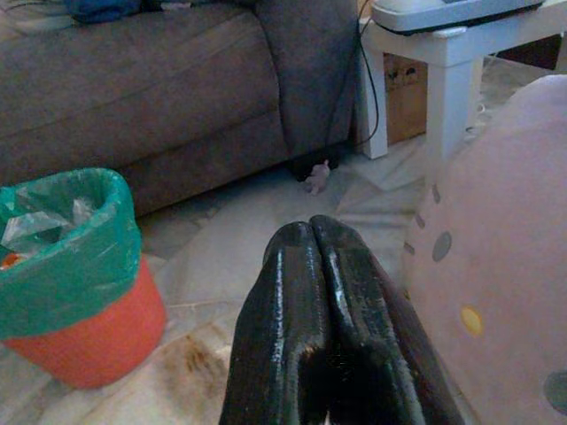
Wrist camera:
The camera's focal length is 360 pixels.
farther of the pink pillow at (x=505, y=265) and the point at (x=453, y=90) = point at (x=453, y=90)
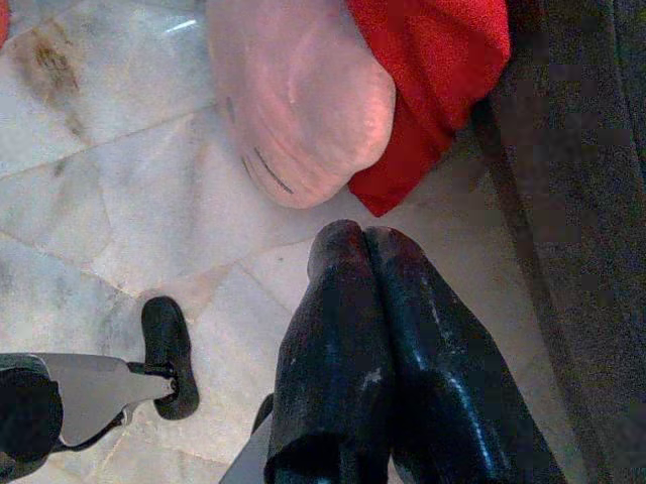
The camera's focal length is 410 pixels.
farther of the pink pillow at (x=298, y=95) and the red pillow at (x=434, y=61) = pink pillow
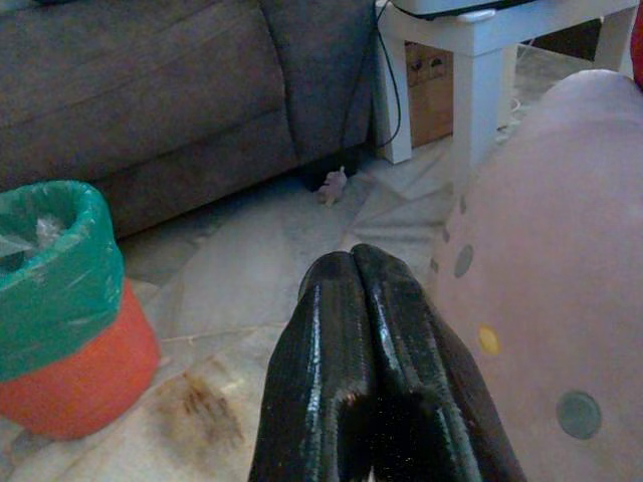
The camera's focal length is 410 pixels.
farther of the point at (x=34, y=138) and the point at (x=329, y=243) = point at (x=329, y=243)
